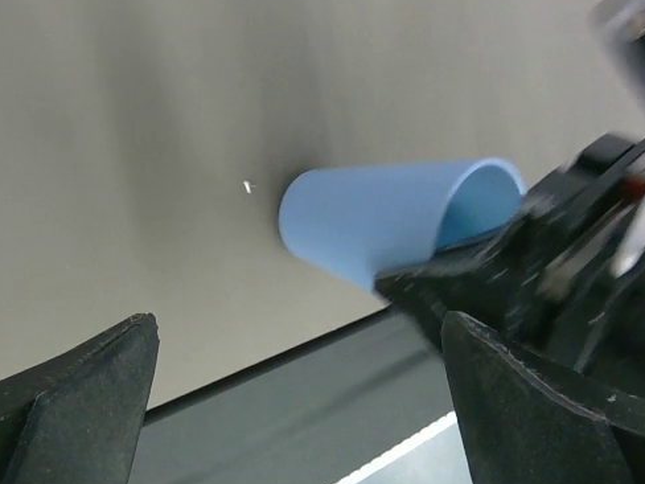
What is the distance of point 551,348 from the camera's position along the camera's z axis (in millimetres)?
162

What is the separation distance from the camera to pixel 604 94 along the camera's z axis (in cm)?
53.2

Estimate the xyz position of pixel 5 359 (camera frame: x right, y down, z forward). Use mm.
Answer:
(-168, 62, 261)

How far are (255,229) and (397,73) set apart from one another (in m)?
0.156

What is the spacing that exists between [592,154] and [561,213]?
0.030 m

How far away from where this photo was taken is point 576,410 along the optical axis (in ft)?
0.263

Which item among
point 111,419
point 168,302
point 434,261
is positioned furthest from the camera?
point 168,302

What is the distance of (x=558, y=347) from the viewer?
0.159 metres

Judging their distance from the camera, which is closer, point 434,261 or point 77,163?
point 434,261

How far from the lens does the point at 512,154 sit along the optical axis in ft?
1.527

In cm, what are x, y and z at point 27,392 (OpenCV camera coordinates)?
(-5.1, 2.6, 8.5)

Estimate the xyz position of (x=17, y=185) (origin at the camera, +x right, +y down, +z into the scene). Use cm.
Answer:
(-15.4, -2.9, 25.3)

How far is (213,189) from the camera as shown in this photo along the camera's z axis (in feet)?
1.026

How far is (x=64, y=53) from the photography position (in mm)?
256

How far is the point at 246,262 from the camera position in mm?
333

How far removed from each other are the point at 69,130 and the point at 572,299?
244 mm

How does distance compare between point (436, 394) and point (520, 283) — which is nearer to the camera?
point (520, 283)

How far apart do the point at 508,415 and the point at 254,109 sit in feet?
0.851

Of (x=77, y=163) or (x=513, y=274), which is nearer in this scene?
(x=513, y=274)

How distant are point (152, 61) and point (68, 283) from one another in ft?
0.427

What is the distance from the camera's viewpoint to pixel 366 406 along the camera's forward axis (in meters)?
0.411

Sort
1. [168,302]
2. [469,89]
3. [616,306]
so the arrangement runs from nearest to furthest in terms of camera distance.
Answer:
[616,306] < [168,302] < [469,89]

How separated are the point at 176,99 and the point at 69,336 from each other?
146mm
